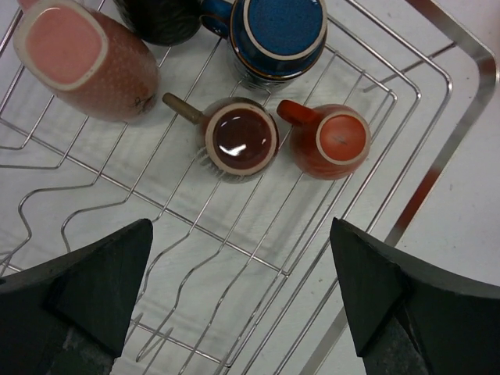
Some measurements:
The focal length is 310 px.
If the black mug at (162, 23) were pushed farther away from the gripper in the camera view, which side of the gripper would it end up on, left or right?
a. left
b. right
Answer:
a
A tray lid slides in from the camera's right side. Which is hidden last: the pink mug at (83, 55) or the blue mug at (276, 37)?
a. the blue mug
b. the pink mug
Answer:
b
To crop this photo so the black mug at (162, 23) stays in but the blue mug at (276, 37) is cut off, which side should I trim from, left or right?
a. left
b. right
Answer:
b
If the pink mug at (83, 55) were moved to the opposite side of the gripper, would it then be to the right of the gripper from the camera's view?
a. yes
b. no
Answer:
a
